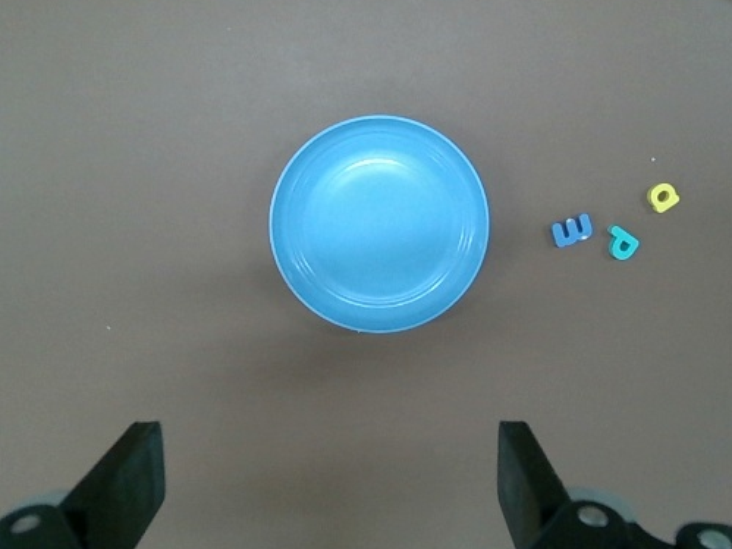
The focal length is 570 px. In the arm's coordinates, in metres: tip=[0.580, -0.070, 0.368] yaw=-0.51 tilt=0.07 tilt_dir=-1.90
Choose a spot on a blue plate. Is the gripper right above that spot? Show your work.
Blue plate: at (379, 223)
Going straight down, the gripper lands at: (352, 225)
Offset right in the picture ≈ 0.025 m
Offset up in the picture ≈ 0.000 m
Picture right, in the arm's axes = (cos(yaw), sin(yaw)) = (cos(-0.51), sin(-0.51)) = (0.873, -0.488)
Picture up, in the arm's axes = (-sin(yaw), cos(yaw)) = (0.488, 0.873)
Move = offset right × picture right + offset up × picture up = 0.025 × (0.873, -0.488) + 0.000 × (0.488, 0.873) = (0.022, -0.012) m
Goal = tip + move = (0.580, -0.070) + (0.022, -0.012) = (0.602, -0.082) m
Length of the move = √(0.022² + (-0.012)²) = 0.025 m
Lined up (within 0.02 m)? 0.025 ≥ 0.02, so no
